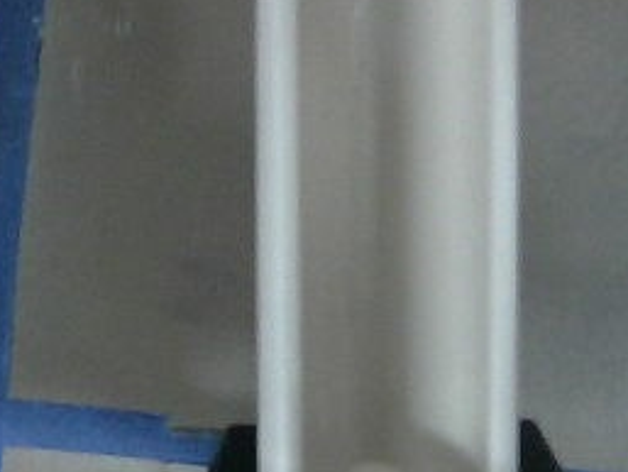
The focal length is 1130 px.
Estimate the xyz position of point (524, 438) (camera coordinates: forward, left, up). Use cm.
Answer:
(14.7, -2.7, -2.6)

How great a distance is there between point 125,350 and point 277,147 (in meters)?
0.092

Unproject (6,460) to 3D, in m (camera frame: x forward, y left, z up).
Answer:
(0.220, 0.060, -0.044)

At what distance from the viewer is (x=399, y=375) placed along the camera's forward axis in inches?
6.07

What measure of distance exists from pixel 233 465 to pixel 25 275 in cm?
9.3

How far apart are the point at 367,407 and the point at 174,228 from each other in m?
0.078

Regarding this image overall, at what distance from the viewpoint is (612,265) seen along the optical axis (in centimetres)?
23.0

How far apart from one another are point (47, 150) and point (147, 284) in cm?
3.2

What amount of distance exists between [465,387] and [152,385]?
0.091m

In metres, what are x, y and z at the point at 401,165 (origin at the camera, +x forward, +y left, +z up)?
(0.156, -0.012, 0.010)

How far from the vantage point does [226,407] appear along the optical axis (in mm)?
224

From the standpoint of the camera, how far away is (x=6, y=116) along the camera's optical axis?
21.7 centimetres

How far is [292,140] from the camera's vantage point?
0.143m

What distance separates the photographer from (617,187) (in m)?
0.230

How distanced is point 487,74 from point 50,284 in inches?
4.20

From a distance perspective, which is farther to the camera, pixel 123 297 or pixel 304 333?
pixel 123 297

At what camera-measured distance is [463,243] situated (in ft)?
0.489

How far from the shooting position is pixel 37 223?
0.218 m

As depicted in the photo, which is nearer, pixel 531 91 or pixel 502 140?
pixel 502 140

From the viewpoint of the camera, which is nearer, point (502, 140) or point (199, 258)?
point (502, 140)

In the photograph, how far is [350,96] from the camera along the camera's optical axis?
15.9 cm
